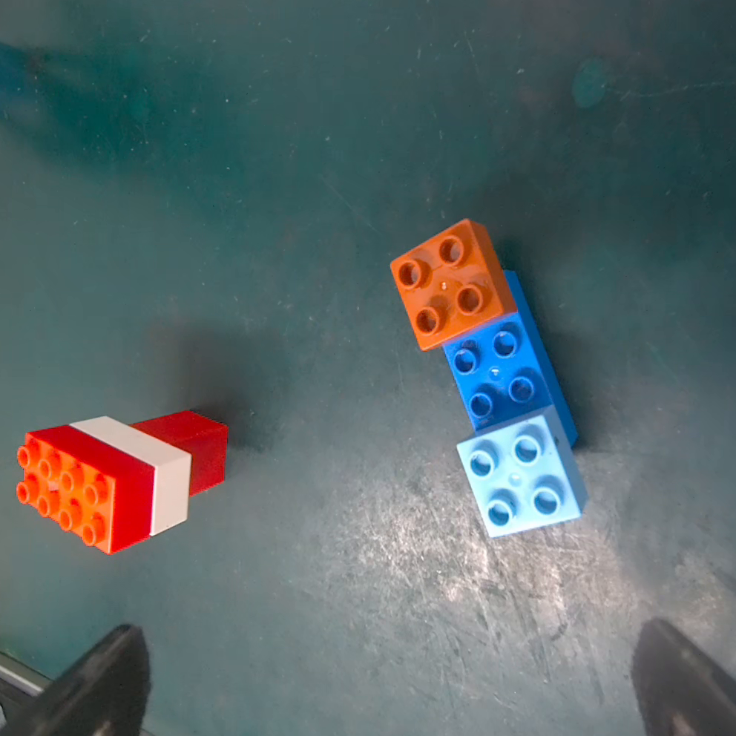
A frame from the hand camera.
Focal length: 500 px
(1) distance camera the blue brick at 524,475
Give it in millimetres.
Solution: 163 millimetres
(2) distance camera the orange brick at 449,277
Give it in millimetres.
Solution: 169 millimetres
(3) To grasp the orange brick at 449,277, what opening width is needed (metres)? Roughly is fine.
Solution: 0.03 metres
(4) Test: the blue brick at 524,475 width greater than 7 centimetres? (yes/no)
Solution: no
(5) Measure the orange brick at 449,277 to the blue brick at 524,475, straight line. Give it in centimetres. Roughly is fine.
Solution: 7 centimetres
